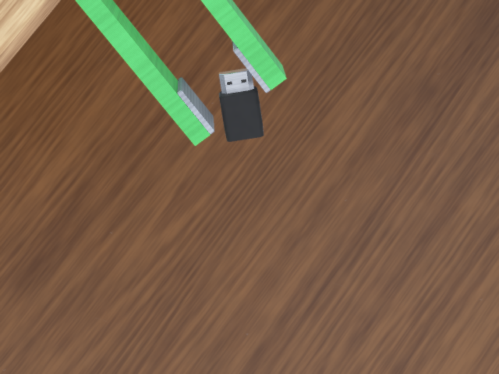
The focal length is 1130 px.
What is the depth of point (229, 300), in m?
1.434
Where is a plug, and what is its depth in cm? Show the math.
Pixel: (240, 106)
Edge pixels: (234, 70), (245, 139)
Size in pixels = √((245 - 234)² + (139 - 70)²) = 70 px
Physical size ≈ 3.0 cm
Distance from the camera = focal length · physical size / size in pixels = 1130 · 3.0 / 70 = 48.4 cm
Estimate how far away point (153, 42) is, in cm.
149.5
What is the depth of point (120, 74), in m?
1.484
